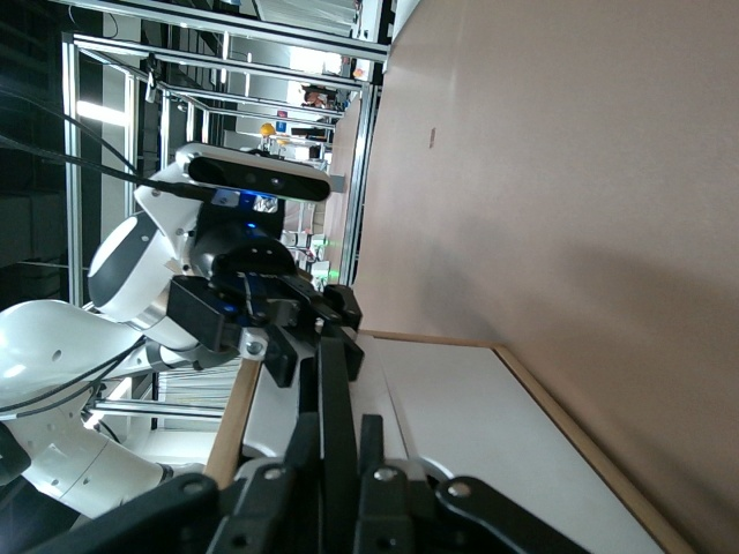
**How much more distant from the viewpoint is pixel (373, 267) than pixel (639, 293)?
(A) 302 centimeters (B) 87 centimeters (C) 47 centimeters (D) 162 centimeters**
B

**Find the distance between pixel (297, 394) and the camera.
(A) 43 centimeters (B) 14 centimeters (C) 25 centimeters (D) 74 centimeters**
C

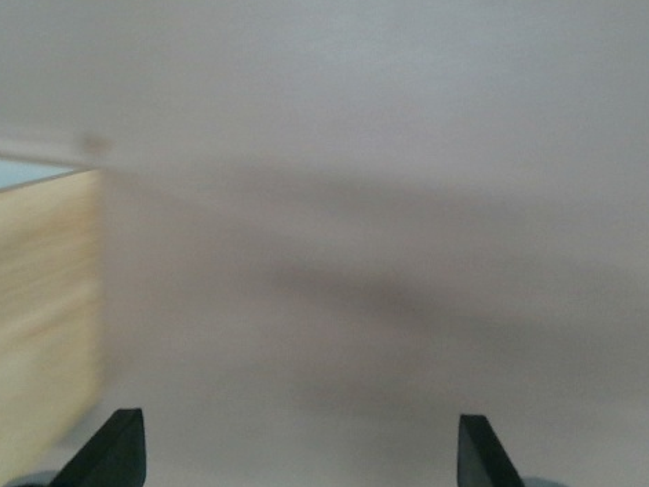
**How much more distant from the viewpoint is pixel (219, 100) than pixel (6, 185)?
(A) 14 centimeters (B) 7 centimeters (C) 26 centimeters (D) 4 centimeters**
B

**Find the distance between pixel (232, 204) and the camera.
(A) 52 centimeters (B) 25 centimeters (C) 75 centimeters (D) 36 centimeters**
A

